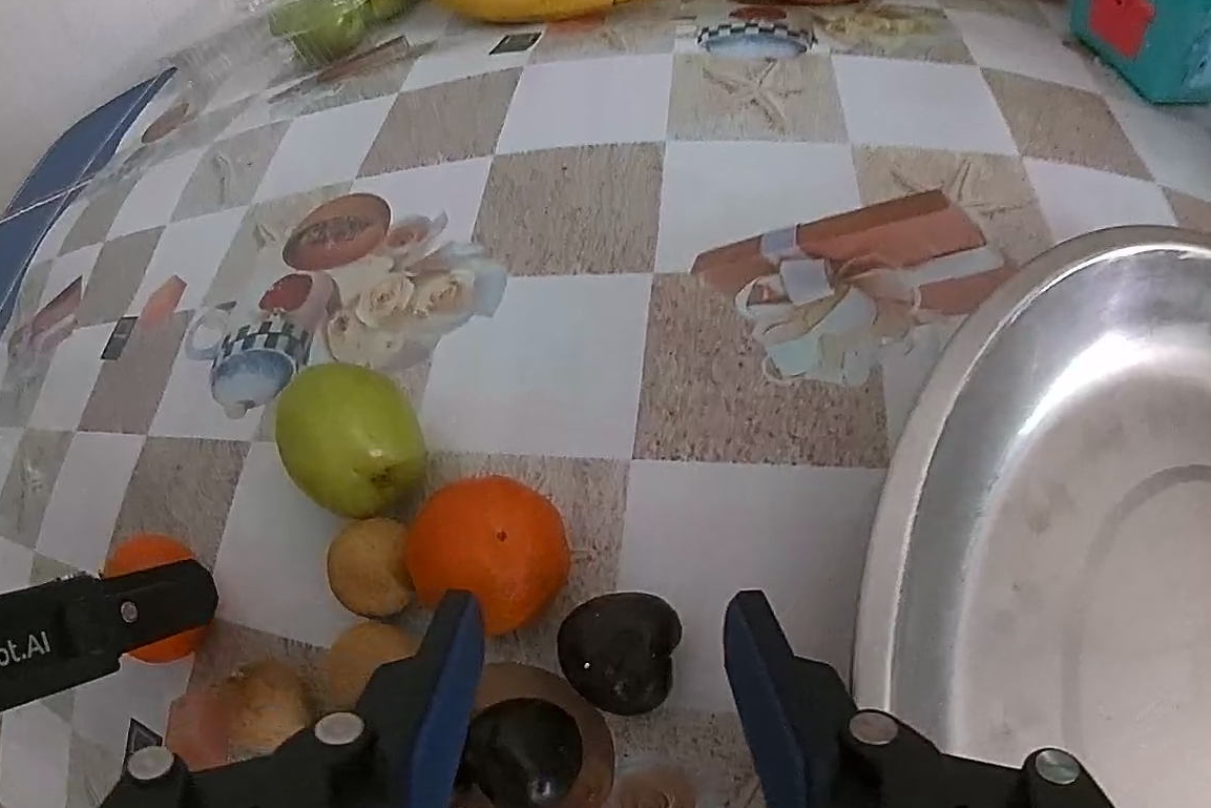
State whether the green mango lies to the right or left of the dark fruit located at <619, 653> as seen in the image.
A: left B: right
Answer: A
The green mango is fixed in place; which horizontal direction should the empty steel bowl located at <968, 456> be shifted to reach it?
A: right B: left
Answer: B
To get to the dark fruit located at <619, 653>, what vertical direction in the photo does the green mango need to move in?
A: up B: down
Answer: B
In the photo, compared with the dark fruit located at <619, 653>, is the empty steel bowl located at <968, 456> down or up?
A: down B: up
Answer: B
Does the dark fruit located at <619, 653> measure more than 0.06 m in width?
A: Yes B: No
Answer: B
